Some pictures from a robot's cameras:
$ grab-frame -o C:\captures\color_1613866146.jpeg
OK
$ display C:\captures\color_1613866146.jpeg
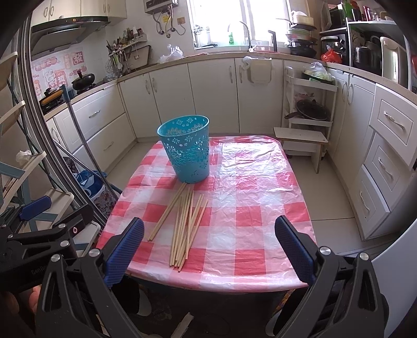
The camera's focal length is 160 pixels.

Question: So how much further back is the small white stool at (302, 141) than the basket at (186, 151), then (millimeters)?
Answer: 509 millimeters

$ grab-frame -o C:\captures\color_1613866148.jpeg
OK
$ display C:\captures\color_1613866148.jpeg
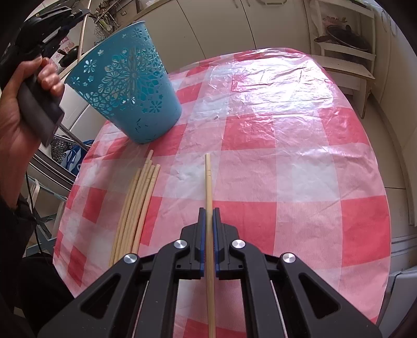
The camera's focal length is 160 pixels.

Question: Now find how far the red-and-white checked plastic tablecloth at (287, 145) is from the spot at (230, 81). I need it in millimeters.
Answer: 165 millimeters

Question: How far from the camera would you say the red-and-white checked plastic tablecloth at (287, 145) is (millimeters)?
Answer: 142 millimeters

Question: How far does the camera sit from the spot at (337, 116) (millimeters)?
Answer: 130 millimeters

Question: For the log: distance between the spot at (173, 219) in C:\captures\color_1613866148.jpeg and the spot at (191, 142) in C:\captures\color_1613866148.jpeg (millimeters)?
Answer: 95 millimeters

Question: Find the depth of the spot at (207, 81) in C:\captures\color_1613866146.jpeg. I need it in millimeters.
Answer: 1129 millimeters

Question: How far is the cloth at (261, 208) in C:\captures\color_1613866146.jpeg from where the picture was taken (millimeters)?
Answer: 353 millimeters

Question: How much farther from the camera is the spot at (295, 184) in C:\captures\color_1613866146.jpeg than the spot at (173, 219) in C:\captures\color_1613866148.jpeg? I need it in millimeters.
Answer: 235 millimeters

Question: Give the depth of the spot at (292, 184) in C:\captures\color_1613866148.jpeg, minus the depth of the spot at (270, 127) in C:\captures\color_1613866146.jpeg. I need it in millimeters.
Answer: -1157 millimeters

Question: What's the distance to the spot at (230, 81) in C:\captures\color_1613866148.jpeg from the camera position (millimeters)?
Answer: 235 millimeters

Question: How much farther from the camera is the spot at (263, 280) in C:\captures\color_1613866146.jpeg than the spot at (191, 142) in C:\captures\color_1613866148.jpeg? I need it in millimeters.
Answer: 29 millimeters

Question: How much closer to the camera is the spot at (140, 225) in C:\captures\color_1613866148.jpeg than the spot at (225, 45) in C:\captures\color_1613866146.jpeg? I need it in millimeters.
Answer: 1165 millimeters

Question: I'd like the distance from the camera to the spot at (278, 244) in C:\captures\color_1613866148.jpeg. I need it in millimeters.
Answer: 104 millimeters

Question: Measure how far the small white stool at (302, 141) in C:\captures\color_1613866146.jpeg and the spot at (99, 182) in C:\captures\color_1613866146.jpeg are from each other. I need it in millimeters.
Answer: 1249 millimeters

